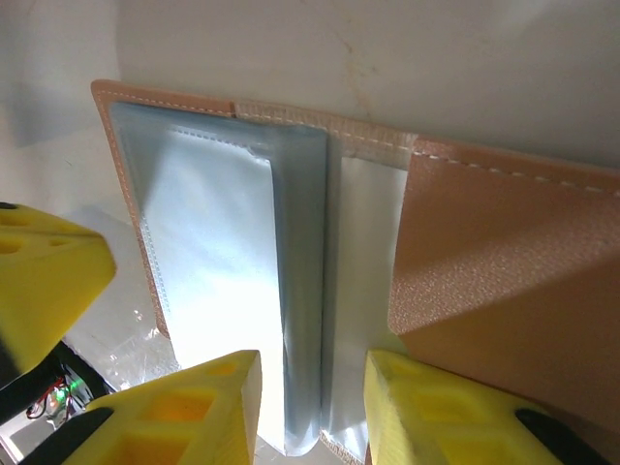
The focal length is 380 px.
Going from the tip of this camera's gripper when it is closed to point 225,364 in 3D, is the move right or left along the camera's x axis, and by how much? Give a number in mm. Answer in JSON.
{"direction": "left", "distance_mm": 19}

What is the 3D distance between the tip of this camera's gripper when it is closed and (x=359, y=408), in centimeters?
1.9

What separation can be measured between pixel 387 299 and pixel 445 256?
1.8 centimetres

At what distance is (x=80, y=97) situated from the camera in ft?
0.431

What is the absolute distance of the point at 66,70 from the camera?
5.10 inches

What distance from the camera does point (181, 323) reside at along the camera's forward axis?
0.120 m

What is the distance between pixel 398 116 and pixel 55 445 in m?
0.073

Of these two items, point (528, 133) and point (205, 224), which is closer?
point (528, 133)

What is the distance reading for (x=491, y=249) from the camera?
0.199ft

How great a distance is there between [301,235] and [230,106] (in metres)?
0.035

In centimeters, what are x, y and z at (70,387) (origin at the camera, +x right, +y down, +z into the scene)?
(-22.9, 14.8, 36.2)

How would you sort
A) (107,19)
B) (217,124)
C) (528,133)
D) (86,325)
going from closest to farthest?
1. (528,133)
2. (217,124)
3. (107,19)
4. (86,325)

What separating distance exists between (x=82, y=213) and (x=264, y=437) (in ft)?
0.430

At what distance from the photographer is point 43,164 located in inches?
7.14

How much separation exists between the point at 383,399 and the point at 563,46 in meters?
0.063

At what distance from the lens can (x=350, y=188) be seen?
78mm

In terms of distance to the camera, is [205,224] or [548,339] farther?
[205,224]

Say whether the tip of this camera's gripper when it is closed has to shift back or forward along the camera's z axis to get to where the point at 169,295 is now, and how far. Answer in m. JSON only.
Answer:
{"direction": "forward", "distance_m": 0.025}

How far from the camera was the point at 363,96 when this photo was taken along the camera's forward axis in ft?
0.224

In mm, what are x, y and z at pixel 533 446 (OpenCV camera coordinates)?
(32, 31, 54)

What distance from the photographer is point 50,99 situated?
5.77 inches

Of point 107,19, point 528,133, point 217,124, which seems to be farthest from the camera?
point 107,19

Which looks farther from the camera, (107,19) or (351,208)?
(107,19)

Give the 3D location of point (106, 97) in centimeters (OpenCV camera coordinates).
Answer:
(-6.2, -4.1, 11.5)

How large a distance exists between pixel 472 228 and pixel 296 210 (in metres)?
0.031

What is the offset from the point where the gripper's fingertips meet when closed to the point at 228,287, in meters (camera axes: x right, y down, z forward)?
(-0.021, -0.020, 0.000)

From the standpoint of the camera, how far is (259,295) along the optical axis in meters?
0.087
